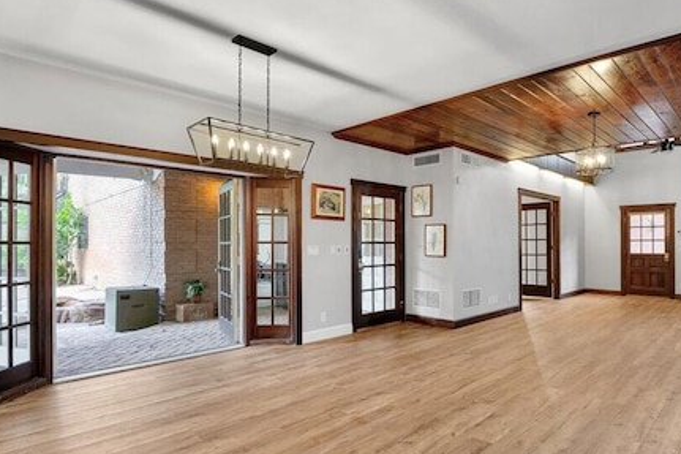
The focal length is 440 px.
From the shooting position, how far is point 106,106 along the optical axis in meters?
4.25

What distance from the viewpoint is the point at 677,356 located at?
416 centimetres

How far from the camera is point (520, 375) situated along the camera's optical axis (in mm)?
3768

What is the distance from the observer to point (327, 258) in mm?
5730

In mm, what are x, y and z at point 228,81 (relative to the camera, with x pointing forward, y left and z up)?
(4183, 979, 1307)

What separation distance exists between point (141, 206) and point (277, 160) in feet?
20.7

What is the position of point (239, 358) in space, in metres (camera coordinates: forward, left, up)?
(4.82, 1.04, -1.41)

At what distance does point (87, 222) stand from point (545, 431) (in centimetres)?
1274

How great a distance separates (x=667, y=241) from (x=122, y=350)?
9.89 meters

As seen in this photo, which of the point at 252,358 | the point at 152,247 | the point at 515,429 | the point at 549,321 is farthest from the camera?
the point at 152,247

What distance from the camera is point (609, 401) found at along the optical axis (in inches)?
121

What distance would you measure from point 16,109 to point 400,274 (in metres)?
4.73

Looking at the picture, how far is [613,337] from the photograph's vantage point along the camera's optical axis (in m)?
5.06

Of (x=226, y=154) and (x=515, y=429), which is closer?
(x=515, y=429)

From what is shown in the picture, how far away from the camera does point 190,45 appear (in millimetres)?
3457

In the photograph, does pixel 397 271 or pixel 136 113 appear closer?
pixel 136 113

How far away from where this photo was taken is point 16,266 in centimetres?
405

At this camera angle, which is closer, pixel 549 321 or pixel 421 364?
pixel 421 364

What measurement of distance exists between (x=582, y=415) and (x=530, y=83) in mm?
2749

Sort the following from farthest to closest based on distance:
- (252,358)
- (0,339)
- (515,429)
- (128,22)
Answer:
(252,358) → (0,339) → (128,22) → (515,429)

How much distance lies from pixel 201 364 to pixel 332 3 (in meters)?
3.59

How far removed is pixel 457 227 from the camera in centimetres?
610

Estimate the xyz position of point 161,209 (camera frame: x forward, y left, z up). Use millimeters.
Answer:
(7949, 2965, 279)
